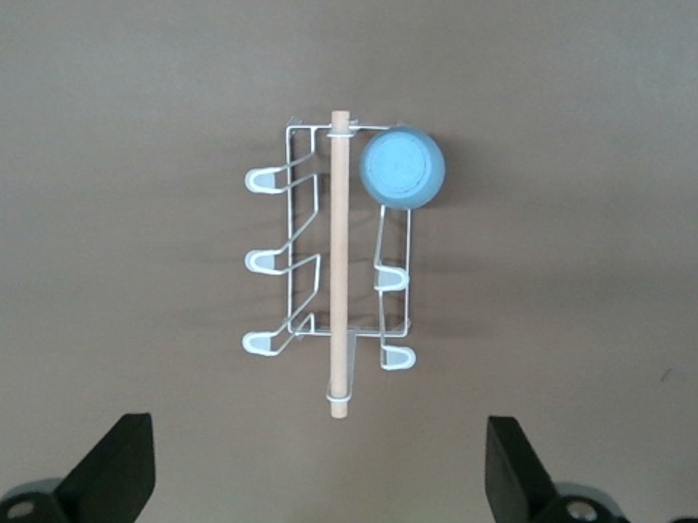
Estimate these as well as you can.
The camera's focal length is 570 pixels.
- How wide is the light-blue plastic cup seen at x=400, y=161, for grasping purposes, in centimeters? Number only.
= 6.7
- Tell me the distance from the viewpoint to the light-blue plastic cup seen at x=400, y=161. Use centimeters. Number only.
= 44.3
